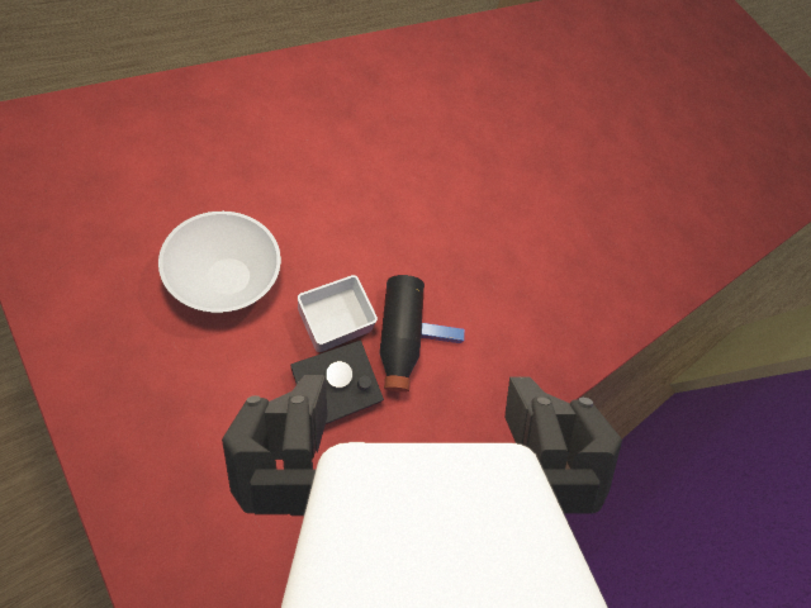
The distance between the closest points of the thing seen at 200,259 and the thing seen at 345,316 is 3.1 centimeters.
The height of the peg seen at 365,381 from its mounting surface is 1.8 centimeters.
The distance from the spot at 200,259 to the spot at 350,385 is 23.5 centimeters.
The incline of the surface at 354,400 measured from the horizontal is 0 degrees.
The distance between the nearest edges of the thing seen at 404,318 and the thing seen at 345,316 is 0.9 centimeters.
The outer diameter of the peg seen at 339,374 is 2.9 centimeters.
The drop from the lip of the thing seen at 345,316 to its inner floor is 3.7 centimeters.
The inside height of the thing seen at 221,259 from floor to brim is 4.6 centimeters.
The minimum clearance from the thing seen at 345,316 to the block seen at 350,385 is 0.7 centimeters.
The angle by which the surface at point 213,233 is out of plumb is 38 degrees.
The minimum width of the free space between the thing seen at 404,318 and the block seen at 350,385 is 0.5 centimeters.
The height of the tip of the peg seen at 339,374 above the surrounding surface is 1.2 centimeters.
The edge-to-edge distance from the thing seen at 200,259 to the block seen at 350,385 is 8.0 centimeters.
